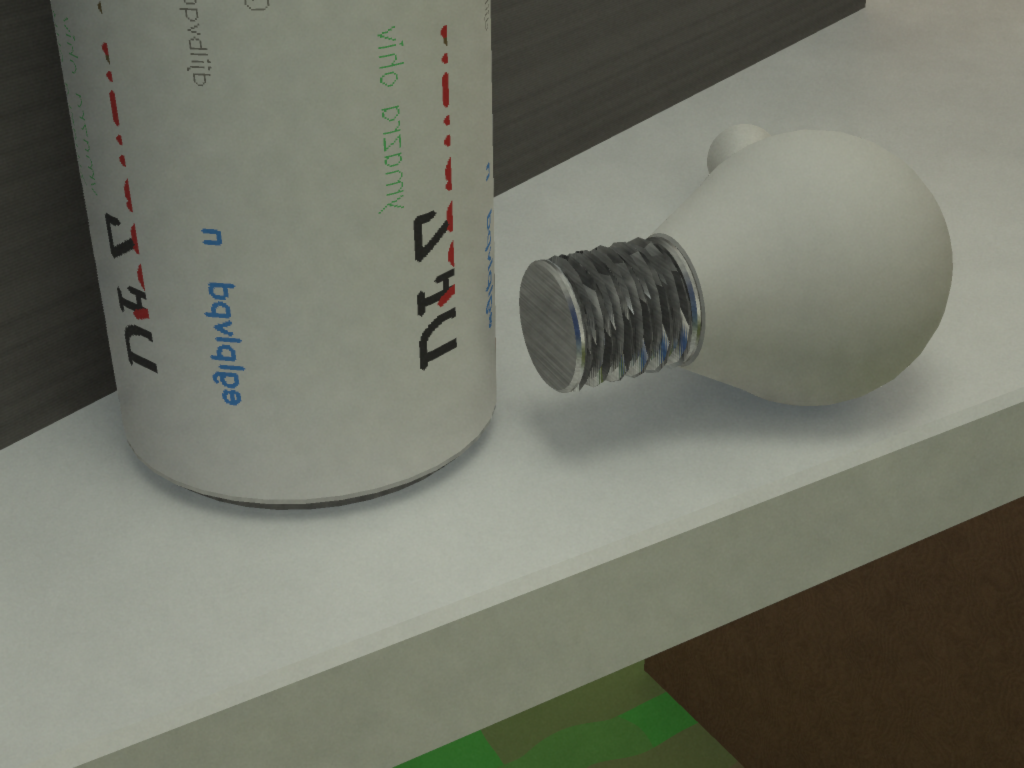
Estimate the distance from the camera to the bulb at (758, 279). 9.7 in
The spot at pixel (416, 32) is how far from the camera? 8.4 in
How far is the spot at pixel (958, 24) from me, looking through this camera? 21.2 in
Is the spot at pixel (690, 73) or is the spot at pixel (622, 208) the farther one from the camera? The spot at pixel (690, 73)
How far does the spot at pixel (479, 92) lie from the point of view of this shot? 9.1 in
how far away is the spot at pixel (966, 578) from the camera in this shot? 35.6 in
